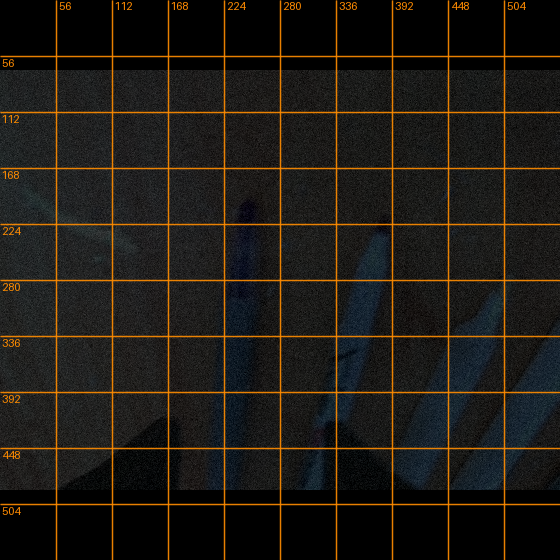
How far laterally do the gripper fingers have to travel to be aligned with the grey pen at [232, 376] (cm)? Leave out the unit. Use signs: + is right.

-0.6

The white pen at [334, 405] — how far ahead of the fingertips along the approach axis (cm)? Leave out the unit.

2.4

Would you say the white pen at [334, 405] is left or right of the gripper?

right

